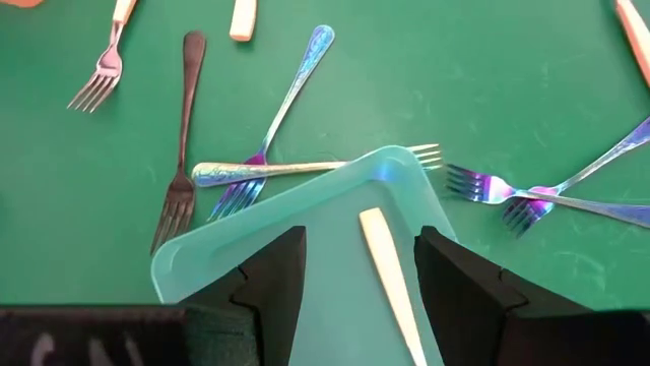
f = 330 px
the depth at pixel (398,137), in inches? Roughly 11.5 inches
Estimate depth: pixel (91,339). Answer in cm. Roughly 3.5 centimeters
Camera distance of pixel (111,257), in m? Roughly 0.266 meters
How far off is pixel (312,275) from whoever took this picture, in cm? Roughly 26.4 centimeters
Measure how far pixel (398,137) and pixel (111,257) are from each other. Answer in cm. Roughly 26.0 centimeters
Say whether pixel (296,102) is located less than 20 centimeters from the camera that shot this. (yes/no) No
